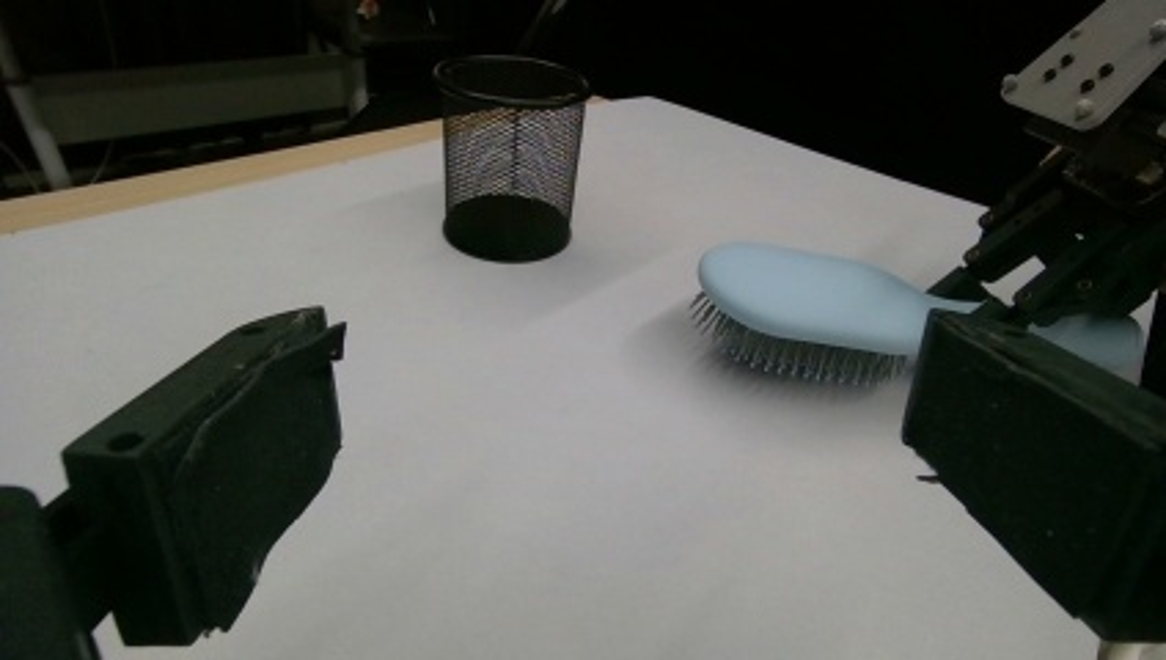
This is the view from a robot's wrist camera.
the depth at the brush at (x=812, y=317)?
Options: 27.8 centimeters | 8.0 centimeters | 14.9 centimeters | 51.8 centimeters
27.8 centimeters
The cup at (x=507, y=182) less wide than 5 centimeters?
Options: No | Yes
No
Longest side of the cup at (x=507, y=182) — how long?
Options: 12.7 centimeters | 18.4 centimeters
12.7 centimeters
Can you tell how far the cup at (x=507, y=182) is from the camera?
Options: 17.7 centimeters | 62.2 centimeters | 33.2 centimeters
33.2 centimeters
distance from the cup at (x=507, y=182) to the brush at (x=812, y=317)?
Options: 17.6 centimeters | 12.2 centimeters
17.6 centimeters
